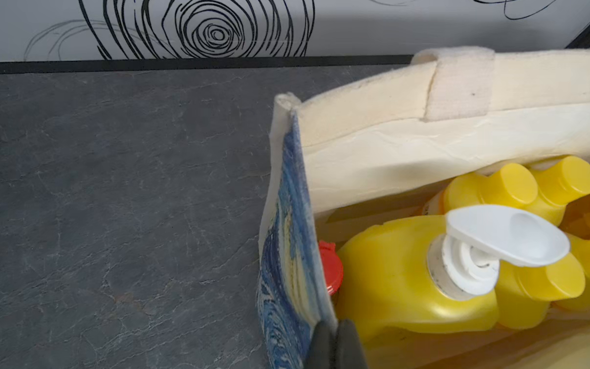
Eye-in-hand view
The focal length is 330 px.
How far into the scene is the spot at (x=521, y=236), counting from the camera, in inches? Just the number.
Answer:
5.4
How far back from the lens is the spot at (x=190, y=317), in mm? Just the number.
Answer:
376
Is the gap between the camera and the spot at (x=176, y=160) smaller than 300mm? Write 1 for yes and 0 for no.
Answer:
0
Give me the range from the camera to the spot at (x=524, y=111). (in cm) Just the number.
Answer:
18.7
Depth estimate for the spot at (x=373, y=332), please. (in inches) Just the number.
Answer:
8.3
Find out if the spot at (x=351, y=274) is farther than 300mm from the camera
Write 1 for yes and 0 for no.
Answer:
0
